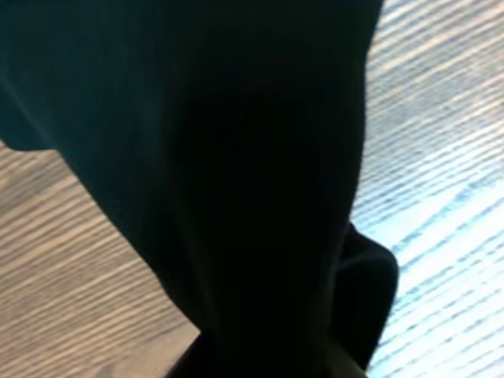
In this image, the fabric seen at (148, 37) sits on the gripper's left.
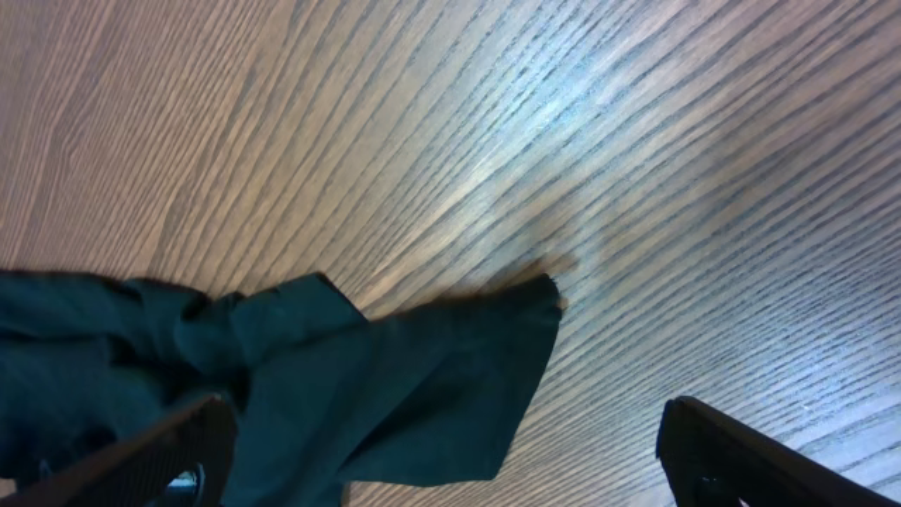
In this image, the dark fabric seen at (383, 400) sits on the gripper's left.
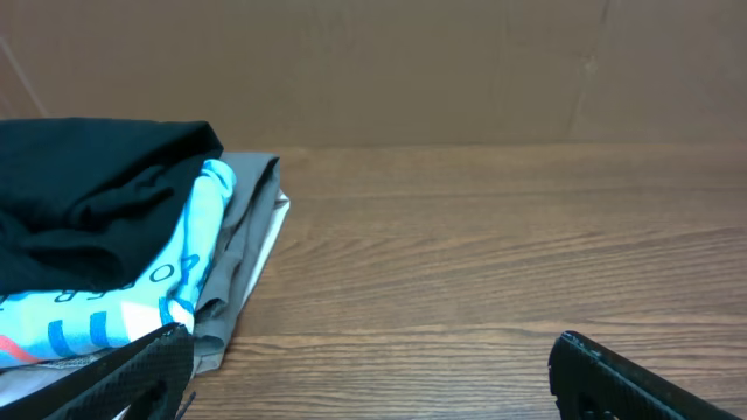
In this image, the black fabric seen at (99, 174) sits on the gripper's left.
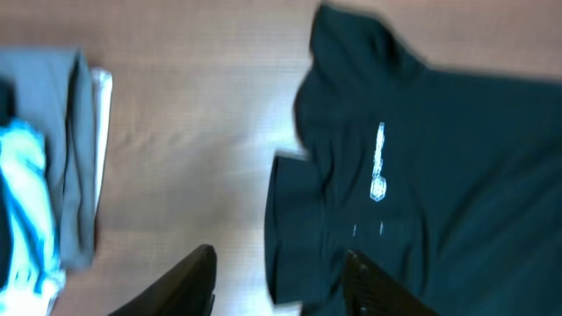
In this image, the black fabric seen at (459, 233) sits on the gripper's right.
